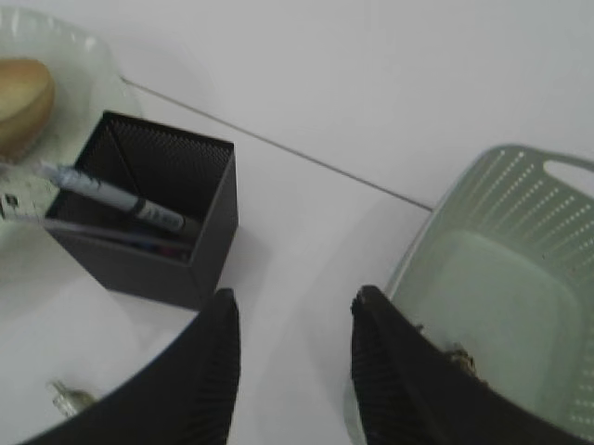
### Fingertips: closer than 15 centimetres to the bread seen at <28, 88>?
no

